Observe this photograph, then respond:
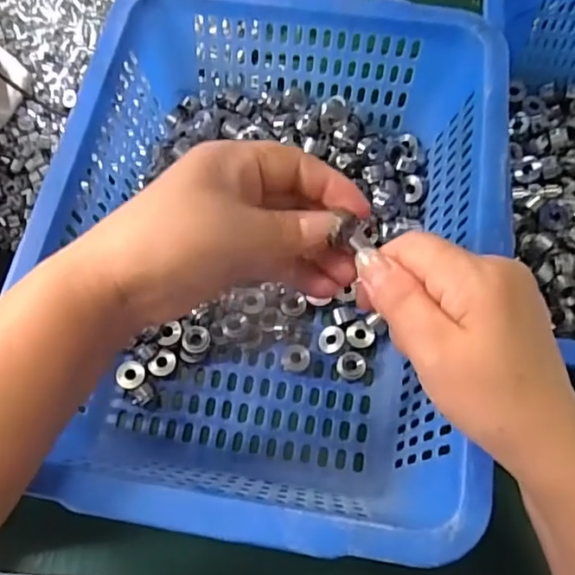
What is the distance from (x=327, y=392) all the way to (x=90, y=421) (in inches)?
6.49

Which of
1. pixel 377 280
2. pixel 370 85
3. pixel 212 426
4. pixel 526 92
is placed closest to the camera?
pixel 377 280

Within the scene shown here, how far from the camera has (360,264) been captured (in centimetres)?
28.5

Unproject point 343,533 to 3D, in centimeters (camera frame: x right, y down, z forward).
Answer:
(2.6, 11.6, 27.5)

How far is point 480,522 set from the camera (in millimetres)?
278

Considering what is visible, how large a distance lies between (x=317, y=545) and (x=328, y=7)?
13.78 inches

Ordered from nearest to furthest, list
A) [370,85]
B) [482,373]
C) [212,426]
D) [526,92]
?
1. [482,373]
2. [212,426]
3. [370,85]
4. [526,92]

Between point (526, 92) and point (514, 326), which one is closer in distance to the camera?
point (514, 326)

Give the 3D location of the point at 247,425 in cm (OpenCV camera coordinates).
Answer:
(-2.8, 9.6, 40.4)

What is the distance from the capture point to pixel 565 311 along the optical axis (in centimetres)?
39.3

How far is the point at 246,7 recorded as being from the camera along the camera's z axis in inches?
16.49

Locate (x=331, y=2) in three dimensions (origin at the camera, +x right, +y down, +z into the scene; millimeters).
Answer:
(30, -200, 421)

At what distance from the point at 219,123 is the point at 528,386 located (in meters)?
0.289

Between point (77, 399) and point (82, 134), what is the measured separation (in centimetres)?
17.9

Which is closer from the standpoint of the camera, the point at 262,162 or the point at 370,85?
the point at 262,162

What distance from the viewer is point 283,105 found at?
46.5cm

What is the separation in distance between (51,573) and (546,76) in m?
0.532

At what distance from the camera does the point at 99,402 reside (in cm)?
39.7

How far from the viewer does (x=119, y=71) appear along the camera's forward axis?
1.325 ft

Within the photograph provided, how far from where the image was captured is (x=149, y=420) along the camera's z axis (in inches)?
15.84

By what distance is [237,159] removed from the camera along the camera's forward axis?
0.277m

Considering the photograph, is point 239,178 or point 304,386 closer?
point 239,178

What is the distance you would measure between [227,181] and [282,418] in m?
0.193
